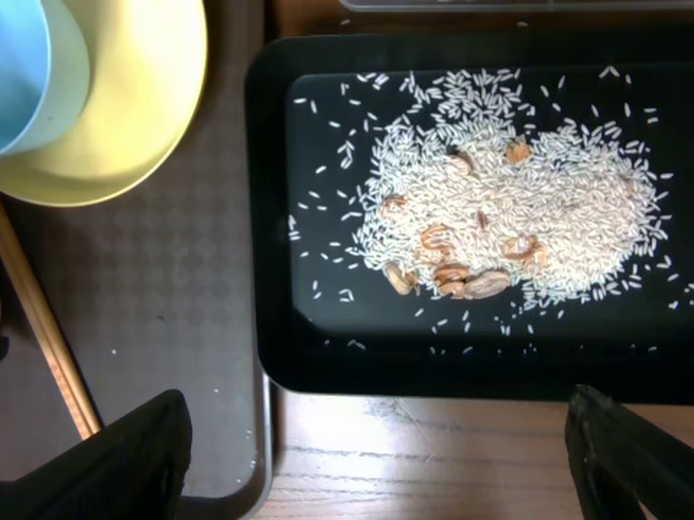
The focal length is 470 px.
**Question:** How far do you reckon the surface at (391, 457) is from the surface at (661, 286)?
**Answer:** around 7.6 inches

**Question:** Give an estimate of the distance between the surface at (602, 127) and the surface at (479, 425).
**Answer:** around 7.5 inches

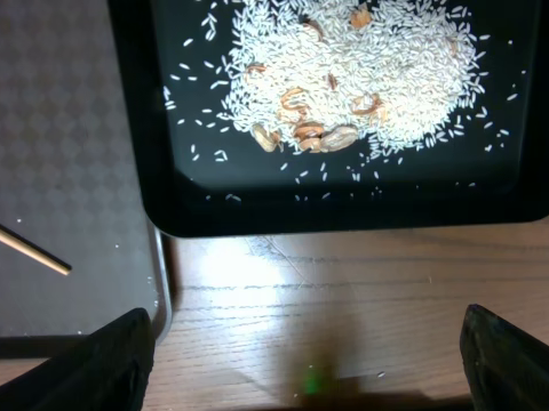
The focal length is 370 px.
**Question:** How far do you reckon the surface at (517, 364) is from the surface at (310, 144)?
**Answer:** around 8.2 inches

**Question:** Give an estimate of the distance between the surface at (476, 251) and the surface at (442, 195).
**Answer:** around 2.3 inches

